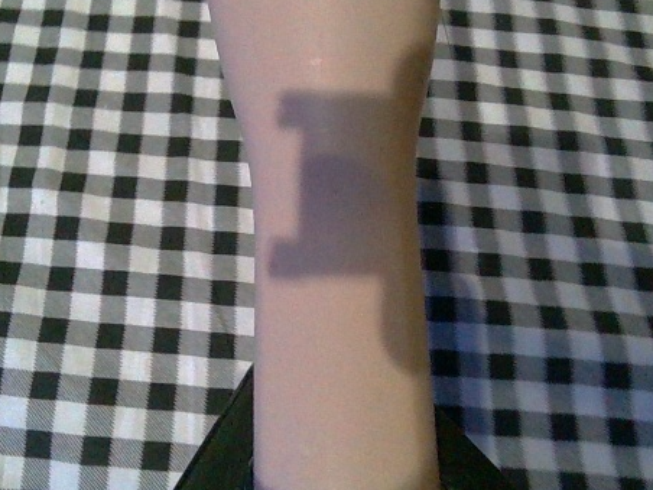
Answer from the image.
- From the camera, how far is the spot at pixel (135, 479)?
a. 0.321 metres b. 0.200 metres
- b.
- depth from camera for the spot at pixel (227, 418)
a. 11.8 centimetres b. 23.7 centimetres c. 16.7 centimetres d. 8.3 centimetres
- d.
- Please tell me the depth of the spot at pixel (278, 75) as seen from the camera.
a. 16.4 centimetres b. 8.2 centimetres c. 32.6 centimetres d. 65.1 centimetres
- b.
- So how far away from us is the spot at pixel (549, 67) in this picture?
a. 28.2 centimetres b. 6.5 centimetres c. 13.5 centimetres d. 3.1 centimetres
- a.
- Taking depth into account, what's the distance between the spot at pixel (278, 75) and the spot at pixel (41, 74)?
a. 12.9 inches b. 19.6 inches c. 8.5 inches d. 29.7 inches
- c.
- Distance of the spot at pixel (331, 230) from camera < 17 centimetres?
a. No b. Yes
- b.
